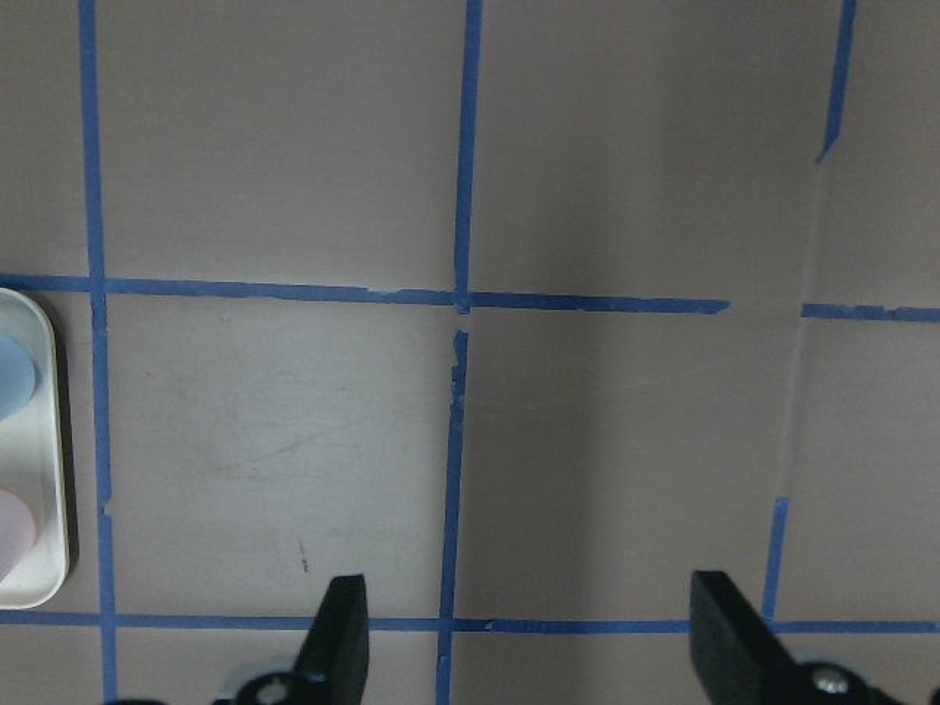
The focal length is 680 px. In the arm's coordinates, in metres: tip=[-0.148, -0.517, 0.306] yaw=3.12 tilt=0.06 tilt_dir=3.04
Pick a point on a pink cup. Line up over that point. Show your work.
Pink cup: at (18, 525)
Spot straight below the gripper: (468, 385)
Gap right in the image ≈ -0.300 m
Gap up in the image ≈ -0.082 m
Image right, in the arm's axes = (cos(yaw), sin(yaw)) = (cos(3.12), sin(3.12)) = (-1.000, 0.022)
Image up, in the arm's axes = (-sin(yaw), cos(yaw)) = (-0.022, -1.000)
Move = gap right × image right + gap up × image up = -0.300 × (-1.000, 0.022) + (-0.082) × (-0.022, -1.000) = (0.302, 0.075) m
Goal = tip + move = (-0.148, -0.517) + (0.302, 0.075) = (0.154, -0.442) m
Distance to move = √(0.302² + 0.075²) = 0.311 m
Lined up already (within 0.02 m)? 0.311 ≥ 0.02, so no
